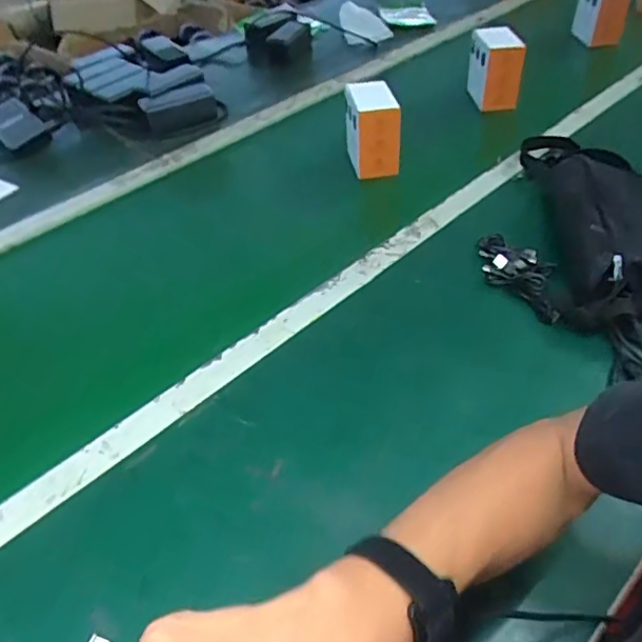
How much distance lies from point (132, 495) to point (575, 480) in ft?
1.233

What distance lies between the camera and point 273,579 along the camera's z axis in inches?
20.90

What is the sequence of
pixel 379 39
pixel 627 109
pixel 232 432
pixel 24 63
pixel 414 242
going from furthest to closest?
pixel 24 63, pixel 379 39, pixel 627 109, pixel 414 242, pixel 232 432

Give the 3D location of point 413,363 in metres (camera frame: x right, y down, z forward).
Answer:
(0.102, 0.047, 0.652)

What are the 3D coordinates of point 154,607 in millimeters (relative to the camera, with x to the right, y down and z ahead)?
(-144, 247, 508)

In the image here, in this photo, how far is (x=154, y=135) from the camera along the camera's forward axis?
1078 mm

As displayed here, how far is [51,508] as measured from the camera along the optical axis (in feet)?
1.745

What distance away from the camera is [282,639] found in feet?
0.896

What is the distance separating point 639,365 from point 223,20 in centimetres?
249.3

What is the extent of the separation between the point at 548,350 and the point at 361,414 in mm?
220

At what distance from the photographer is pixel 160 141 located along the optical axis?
1.081 m

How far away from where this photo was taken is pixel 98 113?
107.9 cm

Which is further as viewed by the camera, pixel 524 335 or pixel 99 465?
pixel 524 335

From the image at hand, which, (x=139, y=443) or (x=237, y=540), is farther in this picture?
(x=139, y=443)

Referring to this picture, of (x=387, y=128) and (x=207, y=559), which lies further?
(x=387, y=128)

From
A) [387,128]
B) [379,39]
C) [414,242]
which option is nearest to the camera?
[414,242]

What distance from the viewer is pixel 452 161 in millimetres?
1183

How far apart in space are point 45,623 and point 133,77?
39.40 inches

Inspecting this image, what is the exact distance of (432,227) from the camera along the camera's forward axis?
81.5cm

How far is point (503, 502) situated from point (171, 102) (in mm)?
979

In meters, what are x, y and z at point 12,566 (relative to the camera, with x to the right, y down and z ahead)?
(-0.262, 0.209, 0.500)

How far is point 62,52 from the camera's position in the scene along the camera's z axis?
84.87 inches

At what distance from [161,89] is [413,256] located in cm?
68.4
